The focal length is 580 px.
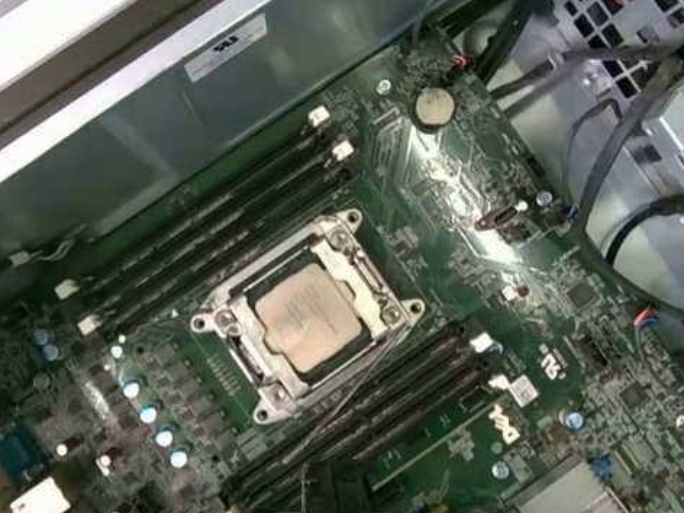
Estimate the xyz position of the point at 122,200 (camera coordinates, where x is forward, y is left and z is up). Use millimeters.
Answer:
(259, 101, 26)

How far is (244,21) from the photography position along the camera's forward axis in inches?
5.75

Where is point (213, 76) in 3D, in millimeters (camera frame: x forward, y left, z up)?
(194, 44, 62)

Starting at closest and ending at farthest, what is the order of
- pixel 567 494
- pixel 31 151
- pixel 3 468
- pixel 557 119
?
pixel 31 151 < pixel 3 468 < pixel 567 494 < pixel 557 119

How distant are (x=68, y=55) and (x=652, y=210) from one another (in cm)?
29.4

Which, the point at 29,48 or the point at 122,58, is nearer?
the point at 122,58

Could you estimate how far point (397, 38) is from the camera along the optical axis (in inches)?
11.76

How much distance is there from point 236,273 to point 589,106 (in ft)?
0.696

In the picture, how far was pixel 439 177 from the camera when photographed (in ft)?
0.985

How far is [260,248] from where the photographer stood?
0.946 feet

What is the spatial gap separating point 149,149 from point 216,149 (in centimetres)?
6.0

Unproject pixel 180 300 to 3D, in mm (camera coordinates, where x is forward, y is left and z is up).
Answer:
(284, 81, -22)

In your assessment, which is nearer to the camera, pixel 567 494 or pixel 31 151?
pixel 31 151

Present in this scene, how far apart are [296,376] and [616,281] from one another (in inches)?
6.62

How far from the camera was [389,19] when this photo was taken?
266 millimetres

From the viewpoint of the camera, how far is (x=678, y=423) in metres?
0.308

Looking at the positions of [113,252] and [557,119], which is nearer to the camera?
[113,252]

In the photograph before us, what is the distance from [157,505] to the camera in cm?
27.8

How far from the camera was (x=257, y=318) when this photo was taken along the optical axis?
280 millimetres

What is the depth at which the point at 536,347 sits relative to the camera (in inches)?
11.90

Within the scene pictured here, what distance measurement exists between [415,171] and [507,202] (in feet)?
0.166

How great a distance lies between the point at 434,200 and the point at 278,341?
10.6cm

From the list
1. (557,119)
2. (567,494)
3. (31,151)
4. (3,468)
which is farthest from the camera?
(557,119)
